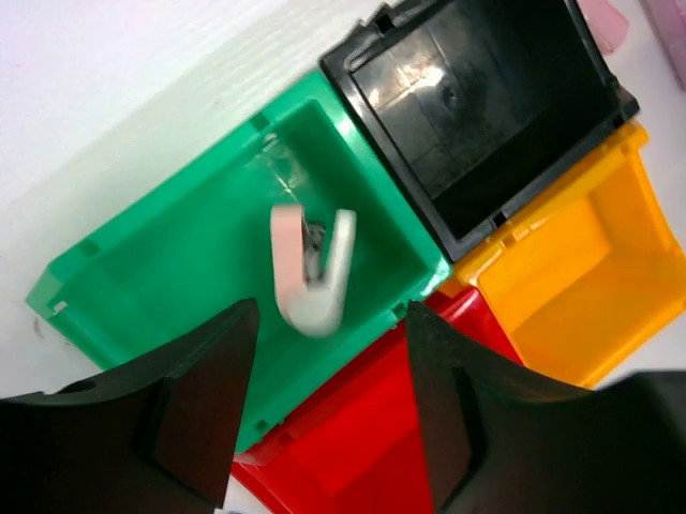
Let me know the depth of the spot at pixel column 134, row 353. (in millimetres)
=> It's 218 mm away.
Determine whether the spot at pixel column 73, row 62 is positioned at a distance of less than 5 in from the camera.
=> nope
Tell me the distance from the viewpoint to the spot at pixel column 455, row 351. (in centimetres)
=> About 9.4 cm from the camera.
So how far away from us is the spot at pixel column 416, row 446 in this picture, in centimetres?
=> That's 29.9 cm.
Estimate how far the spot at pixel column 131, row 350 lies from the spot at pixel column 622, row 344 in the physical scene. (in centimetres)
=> My estimate is 28.6 cm.
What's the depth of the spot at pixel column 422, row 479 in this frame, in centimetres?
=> About 27.2 cm from the camera.
